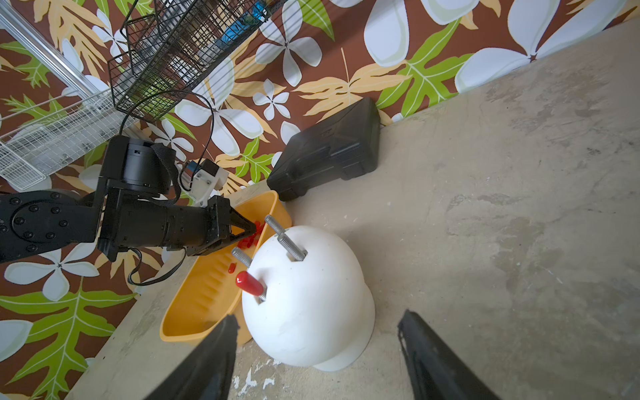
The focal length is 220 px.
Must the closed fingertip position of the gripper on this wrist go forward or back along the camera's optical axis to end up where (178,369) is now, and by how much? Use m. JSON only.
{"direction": "back", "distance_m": 0.030}

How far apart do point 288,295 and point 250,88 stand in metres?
0.524

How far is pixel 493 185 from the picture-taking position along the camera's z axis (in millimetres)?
256

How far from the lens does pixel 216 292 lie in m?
0.404

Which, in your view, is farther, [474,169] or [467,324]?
[474,169]

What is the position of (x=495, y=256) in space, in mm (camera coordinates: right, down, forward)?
(164, 49, 208)

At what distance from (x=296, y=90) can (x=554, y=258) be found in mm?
512

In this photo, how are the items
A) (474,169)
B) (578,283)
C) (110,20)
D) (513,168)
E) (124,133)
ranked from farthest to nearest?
(124,133), (110,20), (474,169), (513,168), (578,283)

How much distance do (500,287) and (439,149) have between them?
8.35 inches

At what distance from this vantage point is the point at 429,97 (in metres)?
0.472

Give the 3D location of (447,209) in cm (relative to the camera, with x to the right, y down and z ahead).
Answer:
(15.4, 1.1, 26.8)

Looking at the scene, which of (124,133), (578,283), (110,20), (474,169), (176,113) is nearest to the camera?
(578,283)

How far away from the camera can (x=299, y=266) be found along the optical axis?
174 millimetres

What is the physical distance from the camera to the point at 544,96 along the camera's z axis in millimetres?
302

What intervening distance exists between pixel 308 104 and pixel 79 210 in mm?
445

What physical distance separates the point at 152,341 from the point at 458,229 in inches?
21.98

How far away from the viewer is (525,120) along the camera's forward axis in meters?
0.294

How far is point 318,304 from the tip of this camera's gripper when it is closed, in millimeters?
74

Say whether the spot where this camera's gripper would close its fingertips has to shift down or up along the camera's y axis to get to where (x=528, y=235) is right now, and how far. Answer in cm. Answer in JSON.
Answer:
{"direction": "up", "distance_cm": 2.0}

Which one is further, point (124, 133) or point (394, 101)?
point (124, 133)

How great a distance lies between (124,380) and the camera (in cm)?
39.8

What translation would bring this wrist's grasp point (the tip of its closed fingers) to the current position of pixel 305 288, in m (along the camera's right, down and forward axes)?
(-0.011, 0.011, 0.072)

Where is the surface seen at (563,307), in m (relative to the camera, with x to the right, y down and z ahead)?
(0.178, 0.073, 0.163)

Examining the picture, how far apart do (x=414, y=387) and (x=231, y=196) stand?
0.756 meters

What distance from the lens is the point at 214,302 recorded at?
0.391 meters

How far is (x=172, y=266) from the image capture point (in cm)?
63.0

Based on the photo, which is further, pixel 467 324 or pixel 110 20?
pixel 110 20
